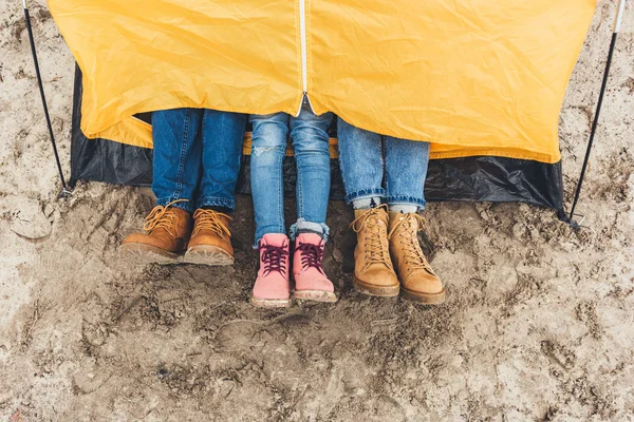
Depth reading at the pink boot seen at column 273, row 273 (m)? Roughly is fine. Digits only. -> 1.9
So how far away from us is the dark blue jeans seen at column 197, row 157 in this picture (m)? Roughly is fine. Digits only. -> 2.0
